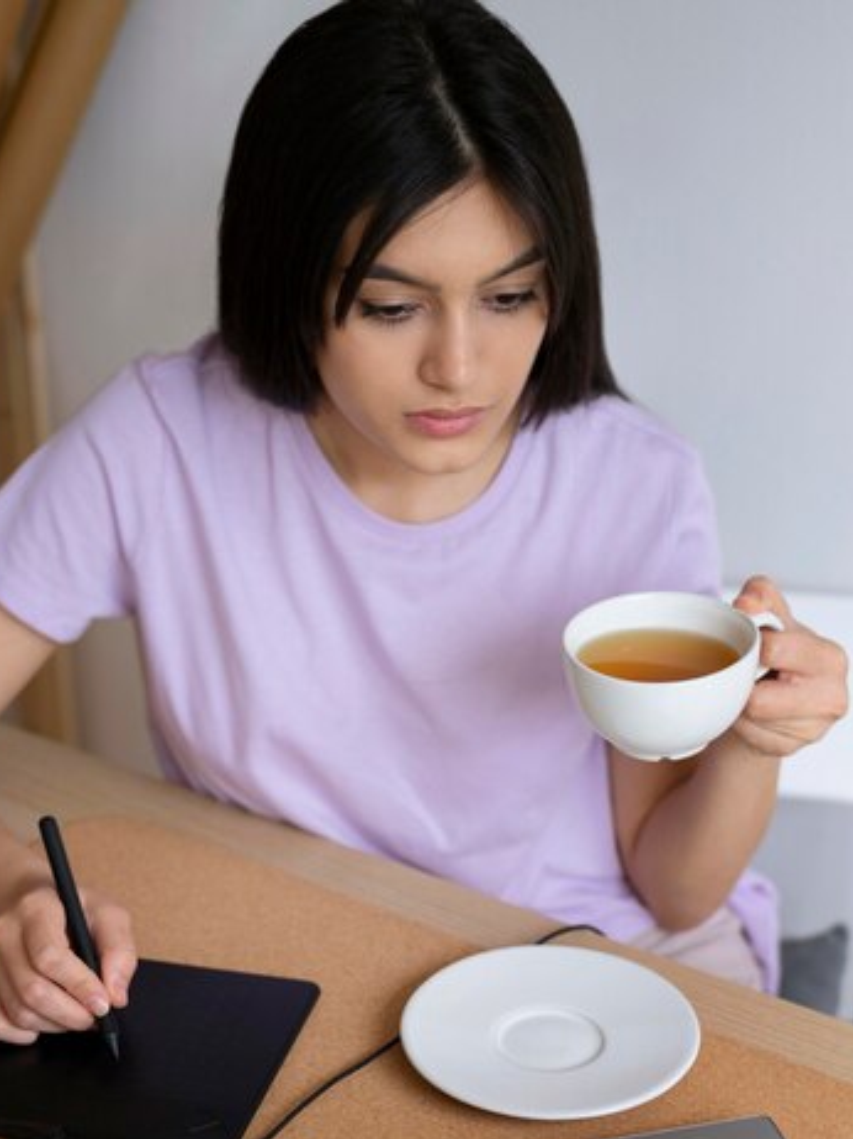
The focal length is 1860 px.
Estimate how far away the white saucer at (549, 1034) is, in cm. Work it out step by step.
Edge pixels: (397, 1034), (701, 1034)
True span ≈ 18.1 cm
Span in pixels = 701 − 397 = 304 px
Depth = focal length × true span / span in pixels = 1860 × 18.1 / 304 = 110.7 cm
